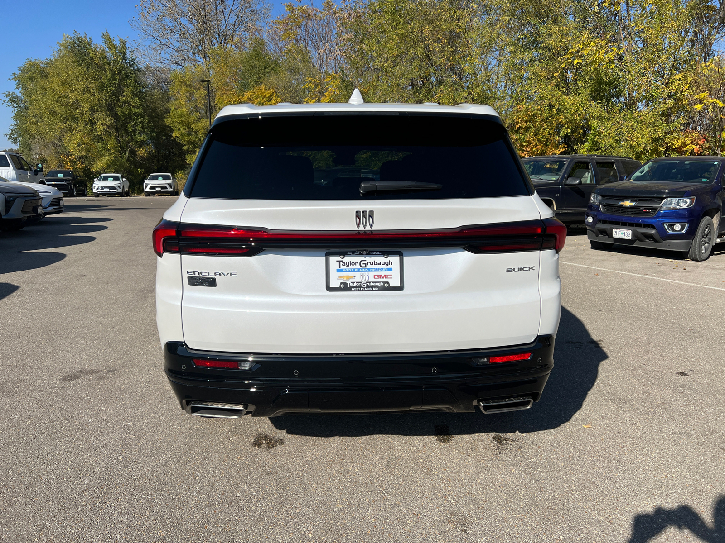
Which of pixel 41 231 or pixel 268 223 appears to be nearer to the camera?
pixel 268 223

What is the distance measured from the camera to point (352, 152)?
278cm

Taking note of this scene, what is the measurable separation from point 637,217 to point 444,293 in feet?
28.9

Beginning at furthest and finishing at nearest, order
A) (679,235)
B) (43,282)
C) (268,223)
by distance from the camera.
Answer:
(679,235)
(43,282)
(268,223)

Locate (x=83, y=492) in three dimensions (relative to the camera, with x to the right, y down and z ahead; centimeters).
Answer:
(-141, 111, 273)

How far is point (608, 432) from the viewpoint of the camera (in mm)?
3361

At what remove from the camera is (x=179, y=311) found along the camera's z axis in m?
2.63

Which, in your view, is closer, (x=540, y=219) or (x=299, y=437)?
(x=540, y=219)

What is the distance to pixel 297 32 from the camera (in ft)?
132

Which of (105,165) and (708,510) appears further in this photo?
(105,165)

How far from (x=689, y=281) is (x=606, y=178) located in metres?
6.52

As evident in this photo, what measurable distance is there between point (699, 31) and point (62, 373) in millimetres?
22851

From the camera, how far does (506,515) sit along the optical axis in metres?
2.55

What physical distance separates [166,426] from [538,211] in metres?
2.59

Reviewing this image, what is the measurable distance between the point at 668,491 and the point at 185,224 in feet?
8.96

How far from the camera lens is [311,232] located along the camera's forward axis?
2.50 meters

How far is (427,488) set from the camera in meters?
2.78

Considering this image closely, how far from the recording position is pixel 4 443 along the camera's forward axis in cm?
323

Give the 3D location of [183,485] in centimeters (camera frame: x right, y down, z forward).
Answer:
(-92, 110, 280)

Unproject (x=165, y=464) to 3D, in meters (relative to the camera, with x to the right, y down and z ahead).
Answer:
(-1.09, 1.07, 2.99)

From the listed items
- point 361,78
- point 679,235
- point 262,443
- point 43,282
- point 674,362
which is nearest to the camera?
point 262,443

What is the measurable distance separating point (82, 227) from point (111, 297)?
391 inches

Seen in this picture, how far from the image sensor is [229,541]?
2369 mm
